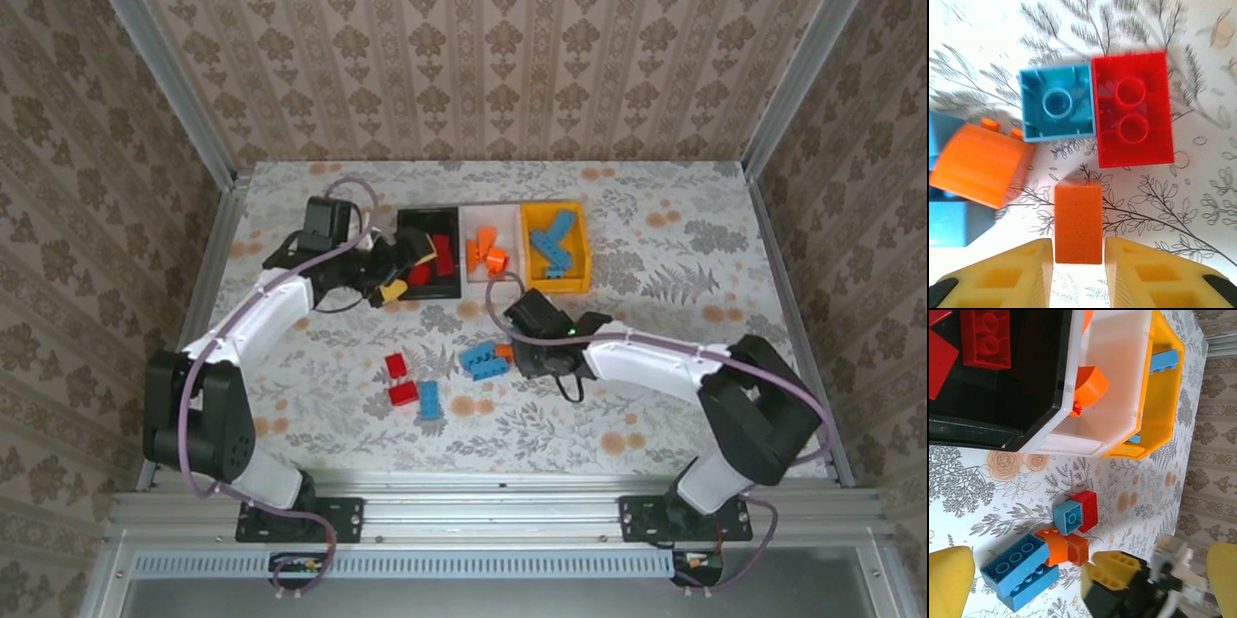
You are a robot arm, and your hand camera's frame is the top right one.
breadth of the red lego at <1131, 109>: 0.03 m
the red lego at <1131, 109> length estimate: 0.05 m
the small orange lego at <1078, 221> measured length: 0.03 m
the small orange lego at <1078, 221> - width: 0.02 m
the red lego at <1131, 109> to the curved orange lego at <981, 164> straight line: 0.07 m
